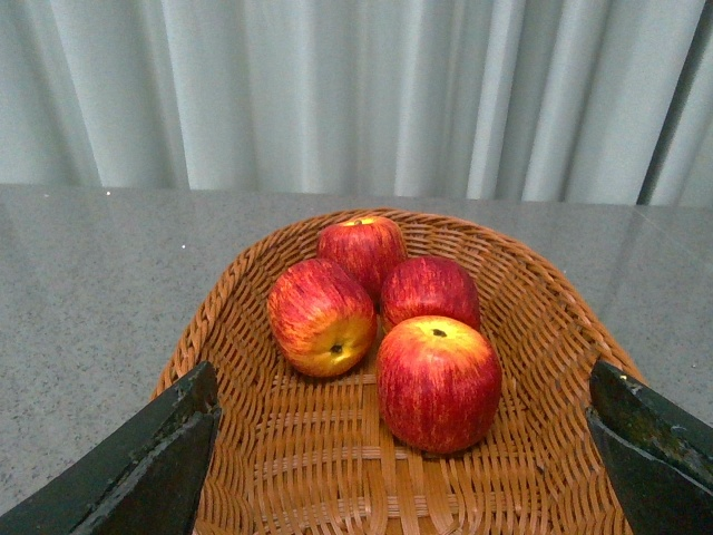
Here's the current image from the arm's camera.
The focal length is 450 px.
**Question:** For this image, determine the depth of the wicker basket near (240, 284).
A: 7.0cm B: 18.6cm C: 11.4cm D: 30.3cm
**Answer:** D: 30.3cm

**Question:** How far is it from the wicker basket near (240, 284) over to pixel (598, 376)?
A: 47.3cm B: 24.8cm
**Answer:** B: 24.8cm

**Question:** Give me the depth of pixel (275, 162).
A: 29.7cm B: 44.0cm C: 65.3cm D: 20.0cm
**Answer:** C: 65.3cm

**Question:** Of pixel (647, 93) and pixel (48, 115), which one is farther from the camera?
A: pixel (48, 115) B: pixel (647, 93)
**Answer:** A: pixel (48, 115)

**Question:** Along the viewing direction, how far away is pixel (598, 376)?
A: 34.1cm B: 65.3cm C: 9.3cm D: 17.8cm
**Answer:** C: 9.3cm

